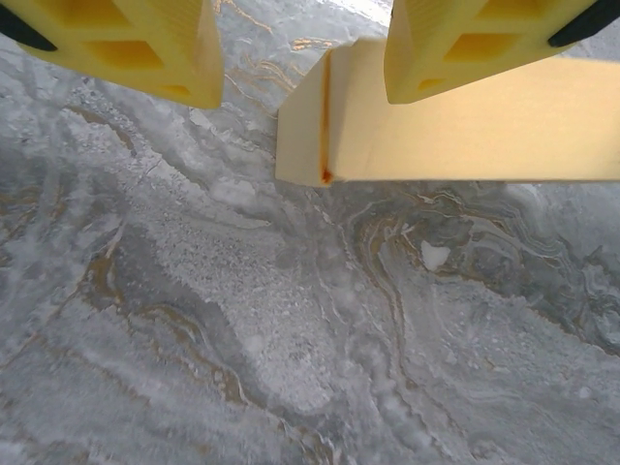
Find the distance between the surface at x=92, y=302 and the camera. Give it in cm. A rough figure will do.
Roughly 21 cm.

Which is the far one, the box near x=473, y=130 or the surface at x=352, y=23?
I'd go with the surface at x=352, y=23.

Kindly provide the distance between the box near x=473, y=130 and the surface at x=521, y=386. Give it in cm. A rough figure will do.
I get 24 cm.

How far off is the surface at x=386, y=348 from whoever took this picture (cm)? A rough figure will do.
I'd say 25 cm.

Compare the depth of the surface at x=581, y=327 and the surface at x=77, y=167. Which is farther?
The surface at x=581, y=327.

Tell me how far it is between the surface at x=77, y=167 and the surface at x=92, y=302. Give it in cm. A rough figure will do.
I get 7 cm.

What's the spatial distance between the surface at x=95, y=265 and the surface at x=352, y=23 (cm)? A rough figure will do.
Looks like 20 cm.

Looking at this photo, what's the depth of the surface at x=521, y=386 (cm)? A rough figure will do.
It's 28 cm away.

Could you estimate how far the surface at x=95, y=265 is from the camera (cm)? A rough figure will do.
20 cm, roughly.

